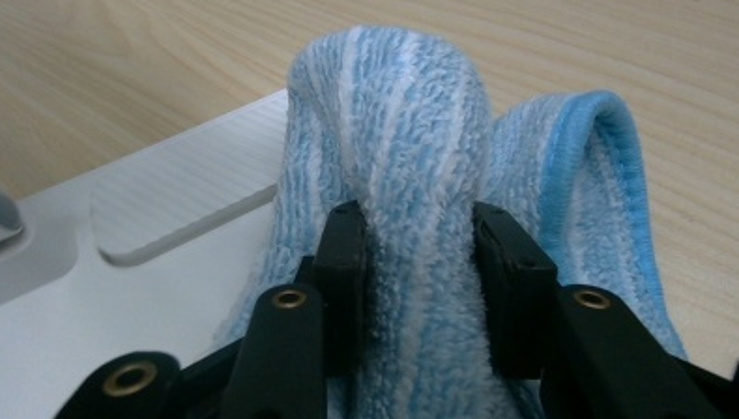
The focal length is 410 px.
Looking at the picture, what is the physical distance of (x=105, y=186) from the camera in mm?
166

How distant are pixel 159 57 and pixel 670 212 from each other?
23.7 centimetres

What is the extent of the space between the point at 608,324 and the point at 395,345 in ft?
0.12

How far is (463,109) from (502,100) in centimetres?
8.9

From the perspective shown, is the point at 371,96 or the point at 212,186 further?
the point at 212,186

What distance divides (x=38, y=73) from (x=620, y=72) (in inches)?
11.12

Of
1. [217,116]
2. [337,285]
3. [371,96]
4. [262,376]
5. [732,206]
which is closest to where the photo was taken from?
[262,376]

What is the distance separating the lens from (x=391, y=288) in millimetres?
84

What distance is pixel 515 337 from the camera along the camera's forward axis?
0.07m

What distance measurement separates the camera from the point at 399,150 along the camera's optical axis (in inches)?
3.58

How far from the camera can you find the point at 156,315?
0.438ft

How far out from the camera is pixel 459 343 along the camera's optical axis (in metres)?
0.08

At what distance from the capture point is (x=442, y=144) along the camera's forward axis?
0.09 m

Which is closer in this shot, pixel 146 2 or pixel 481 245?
pixel 481 245

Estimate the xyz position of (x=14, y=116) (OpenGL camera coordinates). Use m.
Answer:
(-0.168, 0.044, -0.194)

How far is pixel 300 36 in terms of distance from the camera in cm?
20.8

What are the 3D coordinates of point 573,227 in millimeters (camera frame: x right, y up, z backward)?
(57, -5, -111)
